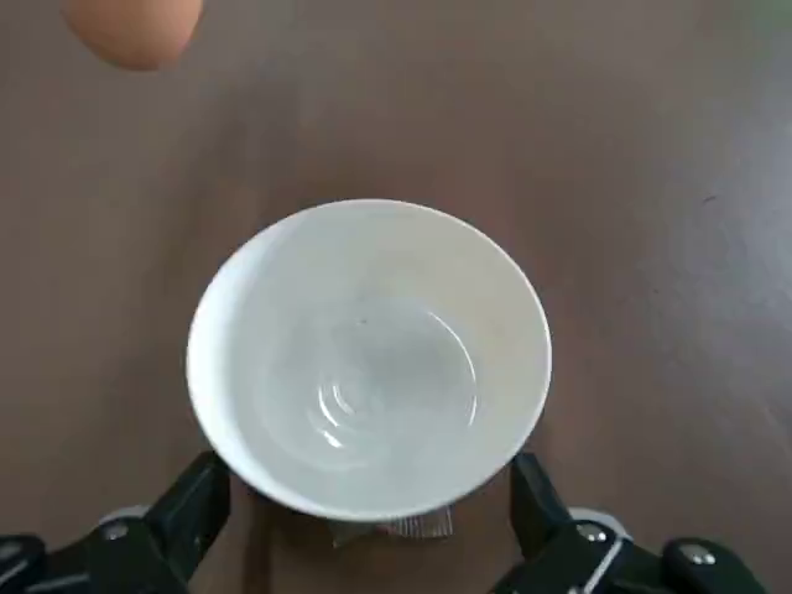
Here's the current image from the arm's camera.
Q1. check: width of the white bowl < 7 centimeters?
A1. No

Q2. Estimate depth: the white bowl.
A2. 17.8 centimeters

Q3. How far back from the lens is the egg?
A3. 16.5 centimeters

